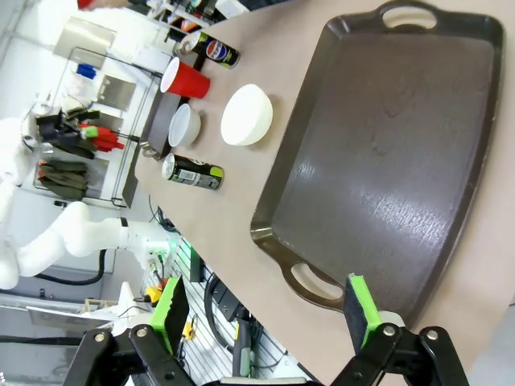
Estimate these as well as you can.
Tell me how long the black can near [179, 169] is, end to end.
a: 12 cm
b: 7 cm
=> a: 12 cm
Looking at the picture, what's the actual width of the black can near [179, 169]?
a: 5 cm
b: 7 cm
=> a: 5 cm
